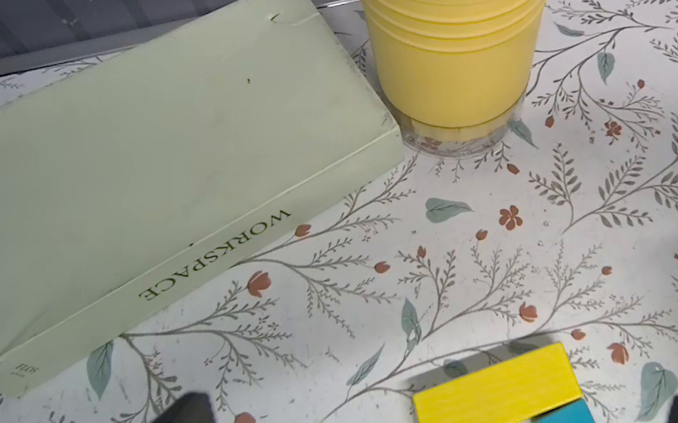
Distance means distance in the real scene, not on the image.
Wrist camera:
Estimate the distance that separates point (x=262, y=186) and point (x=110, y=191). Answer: 98 mm
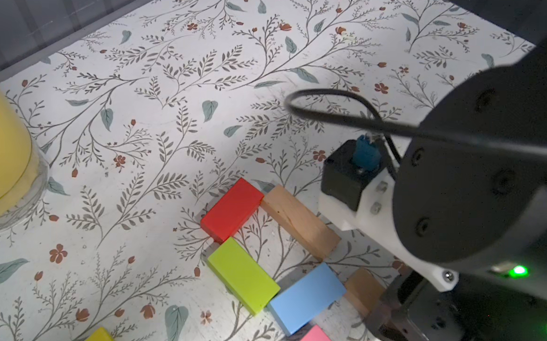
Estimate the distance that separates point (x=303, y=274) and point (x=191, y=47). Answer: 308 mm
